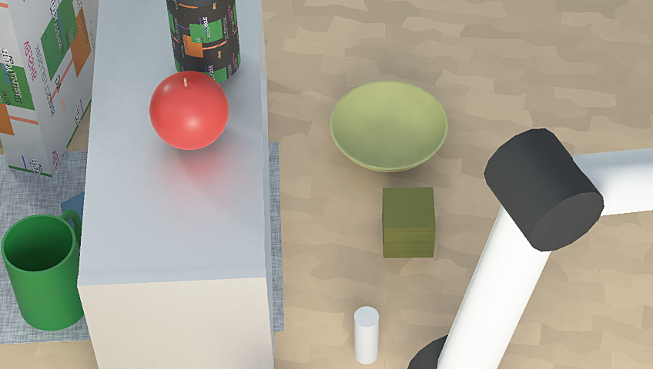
- distant one of the cylinder near column 366, row 334, the bowl near column 388, row 125: The bowl.
- camera range to the block near column 408, row 222: 1.6m.
- far object the mug near column 41, row 251 vs the surface at column 556, row 170: The mug near column 41, row 251.
- camera range to the surface at column 556, row 217: 1.2m.
